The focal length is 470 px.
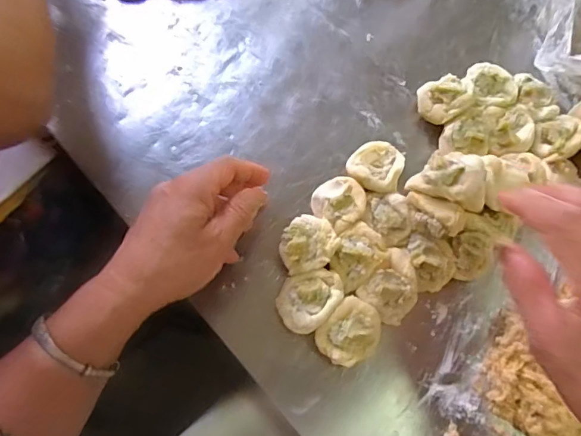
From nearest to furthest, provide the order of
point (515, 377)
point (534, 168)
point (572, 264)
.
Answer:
point (572, 264)
point (515, 377)
point (534, 168)

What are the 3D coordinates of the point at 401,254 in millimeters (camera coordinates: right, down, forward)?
(93, 31, 392)

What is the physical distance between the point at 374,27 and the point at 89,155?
0.315 meters

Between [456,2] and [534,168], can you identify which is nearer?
[534,168]

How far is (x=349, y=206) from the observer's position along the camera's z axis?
40.0 cm

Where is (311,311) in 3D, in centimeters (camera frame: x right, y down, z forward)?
(1.7, 7.6, 37.7)

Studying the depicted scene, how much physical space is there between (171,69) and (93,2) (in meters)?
0.124

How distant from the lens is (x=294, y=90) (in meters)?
0.467

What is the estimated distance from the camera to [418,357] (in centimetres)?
38.9

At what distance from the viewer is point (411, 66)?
47.5cm

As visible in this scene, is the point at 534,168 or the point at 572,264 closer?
the point at 572,264

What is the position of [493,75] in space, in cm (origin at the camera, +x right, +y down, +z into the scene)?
(19.2, -13.4, 44.1)

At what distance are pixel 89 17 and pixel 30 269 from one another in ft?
0.957

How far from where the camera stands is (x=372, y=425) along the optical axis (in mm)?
377

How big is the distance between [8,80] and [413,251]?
0.339m

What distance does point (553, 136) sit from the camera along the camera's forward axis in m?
0.417

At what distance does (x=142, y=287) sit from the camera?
1.000 feet

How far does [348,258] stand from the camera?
1.278 feet

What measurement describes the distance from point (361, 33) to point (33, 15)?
302 millimetres

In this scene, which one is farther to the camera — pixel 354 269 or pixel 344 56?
pixel 344 56

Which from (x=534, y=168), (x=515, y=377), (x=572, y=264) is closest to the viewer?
(x=572, y=264)

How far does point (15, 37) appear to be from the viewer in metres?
0.333

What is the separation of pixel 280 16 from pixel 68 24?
0.221m
